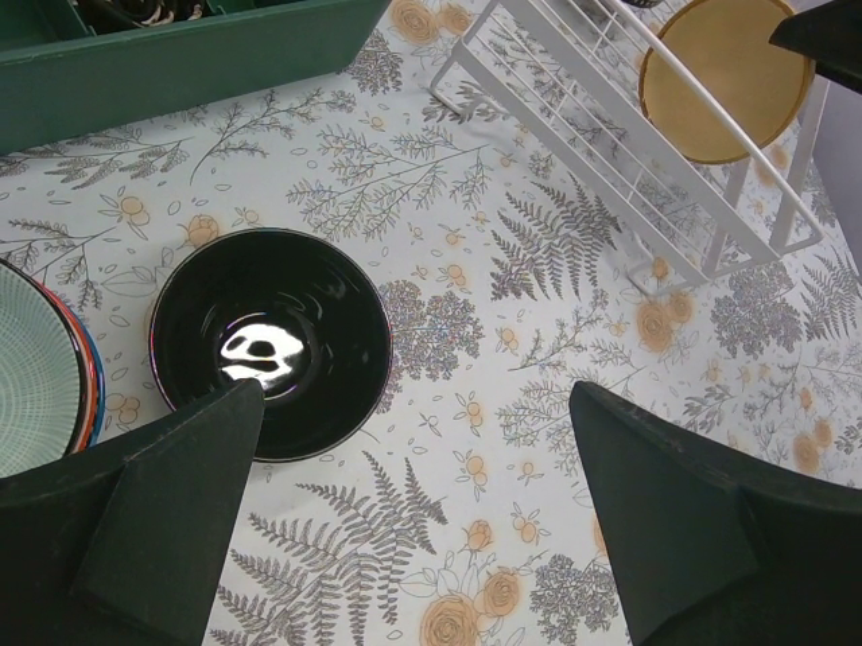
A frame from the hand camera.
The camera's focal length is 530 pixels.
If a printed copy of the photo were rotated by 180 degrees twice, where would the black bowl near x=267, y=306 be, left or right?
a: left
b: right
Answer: a
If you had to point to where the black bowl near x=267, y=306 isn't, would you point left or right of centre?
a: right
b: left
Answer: a
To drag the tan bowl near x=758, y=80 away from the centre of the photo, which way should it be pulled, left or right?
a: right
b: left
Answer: a
